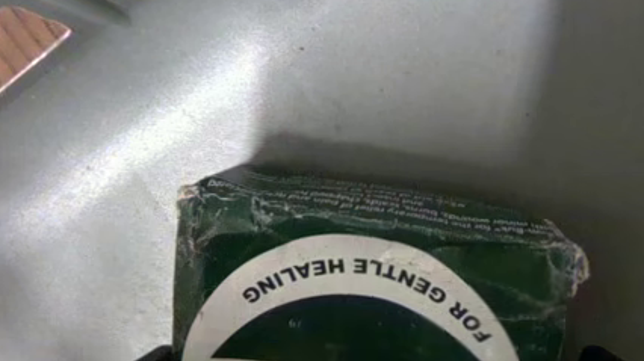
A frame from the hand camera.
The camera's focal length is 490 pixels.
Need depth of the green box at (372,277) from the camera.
approximately 7.2 cm
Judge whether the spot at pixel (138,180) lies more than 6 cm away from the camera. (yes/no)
yes
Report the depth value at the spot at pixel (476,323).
approximately 7.0 cm
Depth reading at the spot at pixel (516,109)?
approximately 9.6 cm
